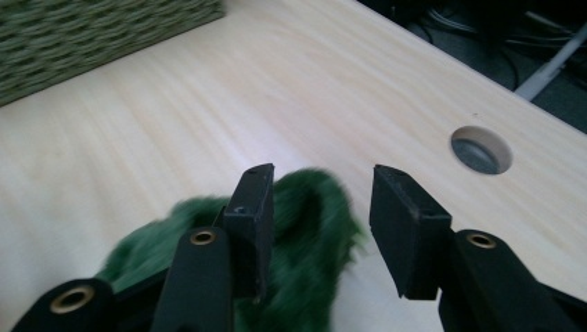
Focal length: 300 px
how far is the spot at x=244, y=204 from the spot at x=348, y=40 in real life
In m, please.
The distance is about 0.291 m.

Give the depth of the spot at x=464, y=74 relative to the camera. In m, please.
Approximately 0.297 m.

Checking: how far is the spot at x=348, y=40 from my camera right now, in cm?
Estimated at 32.0 cm.

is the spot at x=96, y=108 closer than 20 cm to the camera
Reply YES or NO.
NO

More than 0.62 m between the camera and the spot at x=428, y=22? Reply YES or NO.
YES

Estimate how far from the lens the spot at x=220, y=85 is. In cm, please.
It's about 27.9 cm away.

